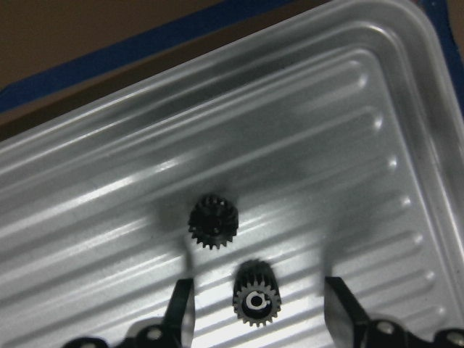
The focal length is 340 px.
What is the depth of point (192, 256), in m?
0.15
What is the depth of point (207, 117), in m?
0.15
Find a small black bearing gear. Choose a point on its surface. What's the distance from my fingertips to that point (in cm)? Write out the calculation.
Where the fingertips would meet: at (258, 295), depth: about 16.0 cm
Small black bearing gear: at (213, 221), depth: about 14.2 cm
Forward = object depth - fingertip depth = 14.2 - 16.0 = -1.8 cm
Right of the fingertips: about -2.0 cm
Down from the fingertips: about -3.8 cm
Total distance = sqrt(forward^2 + right^2 + down^2) = sqrt((-1.8)^2 + (-2.0)^2 + (-3.8)^2) = 4.7 cm
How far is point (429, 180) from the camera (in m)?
0.15
